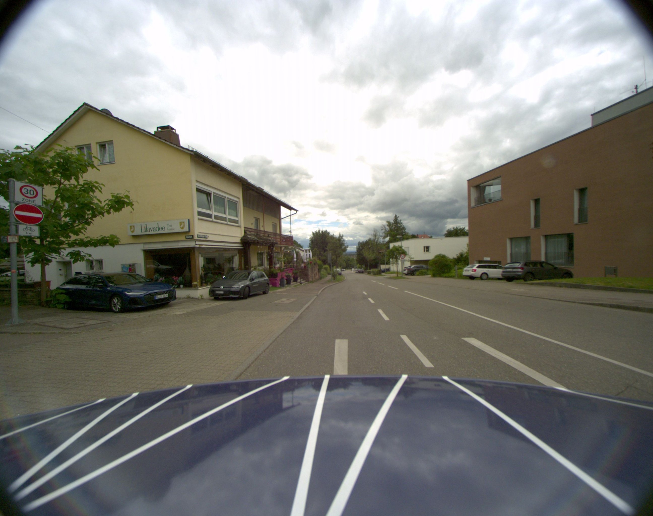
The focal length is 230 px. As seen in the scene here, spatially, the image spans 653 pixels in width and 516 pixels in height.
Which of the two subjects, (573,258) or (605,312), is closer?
(605,312)

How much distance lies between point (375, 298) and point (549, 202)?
18.6 meters

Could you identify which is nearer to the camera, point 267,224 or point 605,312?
point 605,312

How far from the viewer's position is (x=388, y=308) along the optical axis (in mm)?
8539

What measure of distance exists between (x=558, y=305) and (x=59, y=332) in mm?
16120

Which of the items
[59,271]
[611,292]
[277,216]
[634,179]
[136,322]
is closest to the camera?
[136,322]

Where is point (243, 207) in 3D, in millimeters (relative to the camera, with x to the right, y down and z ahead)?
(-6742, -4245, 18344)

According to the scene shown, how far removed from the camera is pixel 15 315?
25.2 feet

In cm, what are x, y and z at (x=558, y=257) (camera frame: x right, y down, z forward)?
(1887, -23, 1878)

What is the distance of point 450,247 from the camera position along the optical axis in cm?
4939

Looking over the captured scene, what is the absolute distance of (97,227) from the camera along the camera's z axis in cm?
1209

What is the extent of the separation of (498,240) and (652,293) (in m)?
16.2

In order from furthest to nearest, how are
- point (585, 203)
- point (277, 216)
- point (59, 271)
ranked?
point (277, 216)
point (585, 203)
point (59, 271)

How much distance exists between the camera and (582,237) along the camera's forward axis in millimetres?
16763

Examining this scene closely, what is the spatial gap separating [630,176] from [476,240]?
12650 mm

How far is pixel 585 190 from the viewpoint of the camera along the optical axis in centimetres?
1682

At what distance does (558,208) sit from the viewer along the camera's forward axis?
18.2m

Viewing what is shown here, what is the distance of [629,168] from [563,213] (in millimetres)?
4161

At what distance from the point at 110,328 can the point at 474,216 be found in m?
31.5

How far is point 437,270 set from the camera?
2788 cm

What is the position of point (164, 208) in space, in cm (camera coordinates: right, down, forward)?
(-805, -255, 1131)

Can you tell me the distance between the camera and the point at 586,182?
16.4 m

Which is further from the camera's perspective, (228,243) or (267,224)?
(267,224)
